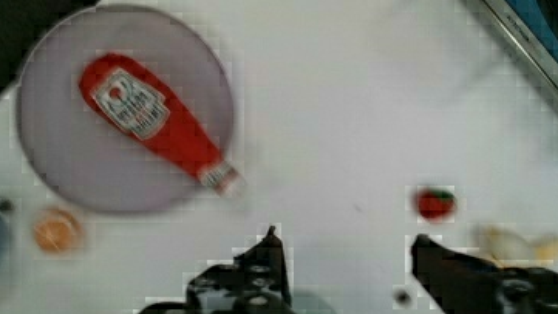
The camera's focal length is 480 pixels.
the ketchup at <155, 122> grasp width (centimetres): 6.4
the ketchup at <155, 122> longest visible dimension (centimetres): 22.1
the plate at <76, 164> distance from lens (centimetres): 56.7
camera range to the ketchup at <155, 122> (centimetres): 54.2
